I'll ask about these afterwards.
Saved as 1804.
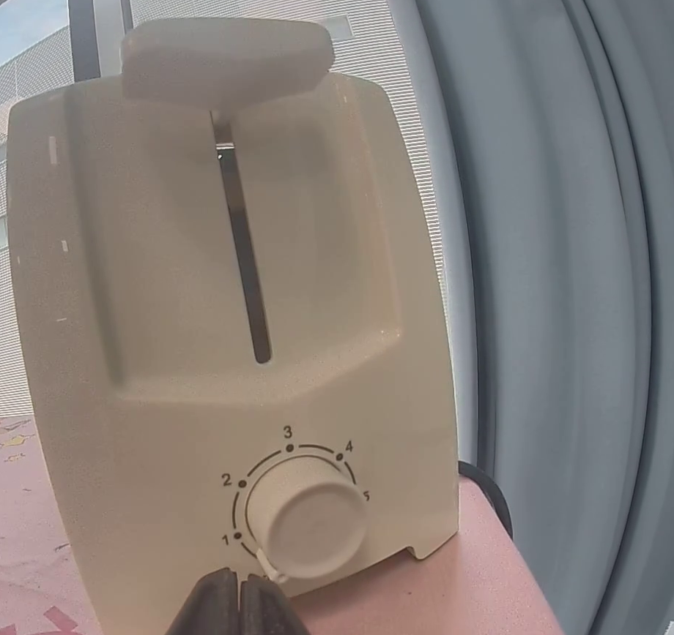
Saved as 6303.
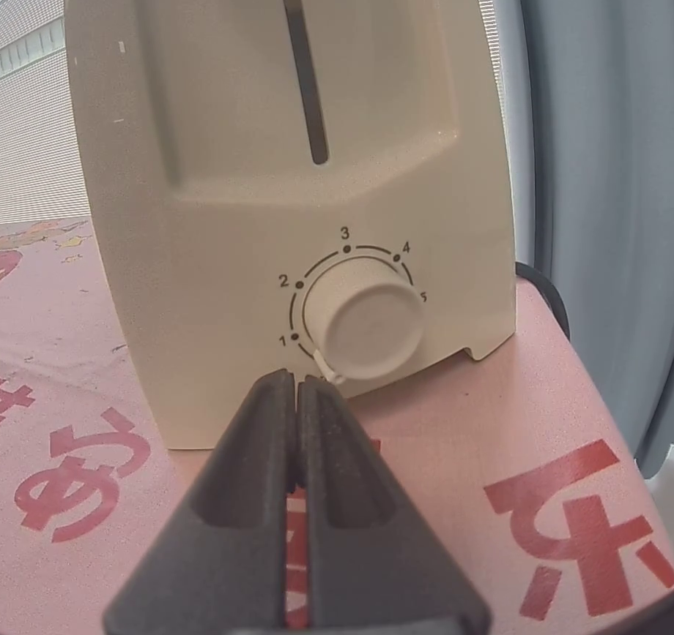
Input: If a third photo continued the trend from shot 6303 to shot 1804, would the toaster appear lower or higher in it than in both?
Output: Lower.
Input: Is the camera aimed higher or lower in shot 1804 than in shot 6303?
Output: Higher.
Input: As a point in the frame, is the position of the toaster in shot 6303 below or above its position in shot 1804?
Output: Above.
